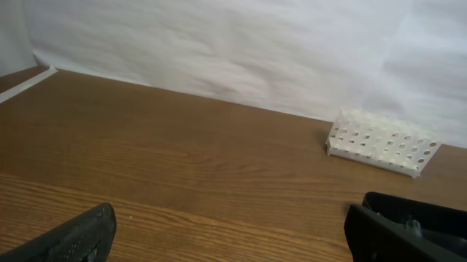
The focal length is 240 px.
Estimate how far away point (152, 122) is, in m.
0.490
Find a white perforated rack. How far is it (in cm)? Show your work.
Position in the image: (383, 142)
Opposite edges: (332, 128), (431, 155)
Size in the image = √((431 − 332)² + (155 − 128)²) = 103 px
True size ≈ 18.7 cm
Depth = focal length × true size ÷ size in the image = 240 × 18.7 ÷ 103 = 43.6 cm
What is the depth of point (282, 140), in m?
0.516
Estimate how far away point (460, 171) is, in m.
0.523
